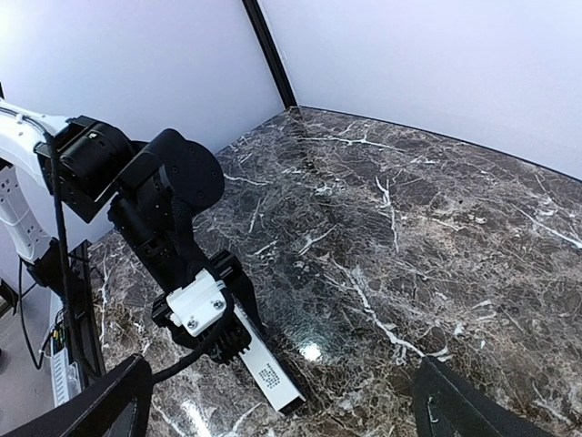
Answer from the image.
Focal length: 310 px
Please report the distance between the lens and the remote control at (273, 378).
28.2 cm
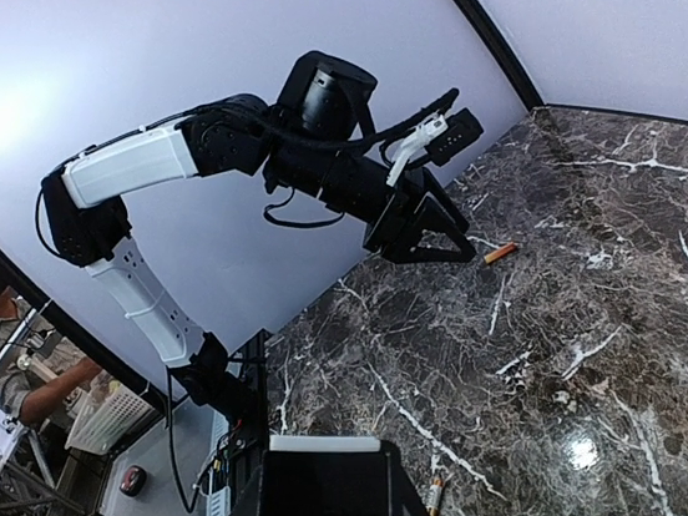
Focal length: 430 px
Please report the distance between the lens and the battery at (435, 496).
32.3 cm
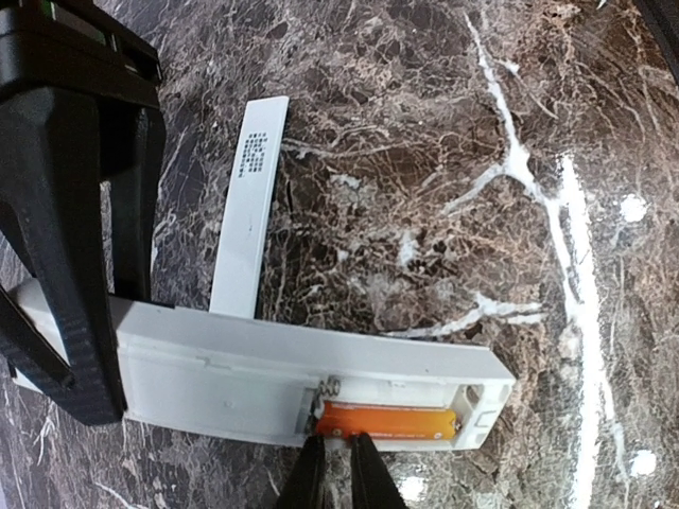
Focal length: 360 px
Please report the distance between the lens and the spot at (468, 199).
15.6 cm
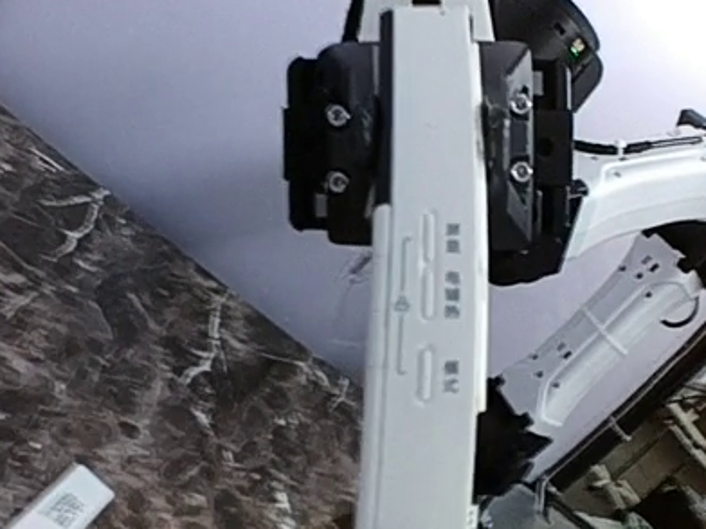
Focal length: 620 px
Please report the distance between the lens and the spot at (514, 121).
18.7 cm
